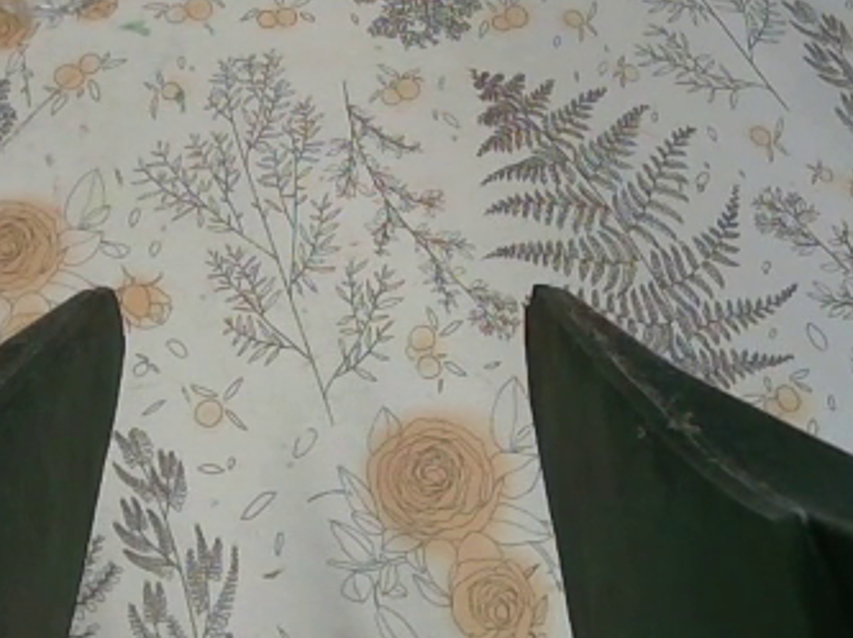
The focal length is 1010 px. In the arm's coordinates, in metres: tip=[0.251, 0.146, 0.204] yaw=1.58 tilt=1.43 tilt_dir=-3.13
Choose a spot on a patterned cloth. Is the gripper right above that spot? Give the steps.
Patterned cloth: pixel (395, 80)
Spot straight below the gripper: (313, 568)
Offset right in the image ≈ 0.030 m
Offset up in the image ≈ 0.186 m
Image right, in the arm's axes = (cos(yaw), sin(yaw)) = (cos(1.58), sin(1.58)) = (-0.009, 1.000)
Image up, in the arm's axes = (-sin(yaw), cos(yaw)) = (-1.000, -0.009)
Move = offset right · image right + offset up · image up = 0.030 · (-0.009, 1.000) + 0.186 · (-1.000, -0.009) = (-0.186, 0.028) m
New position = tip + move = (0.251, 0.146) + (-0.186, 0.028) = (0.065, 0.174) m
Length of the move = √((-0.186)² + 0.028²) = 0.188 m
Lined up (within 0.02 m)? 0.188 ≥ 0.02, so no
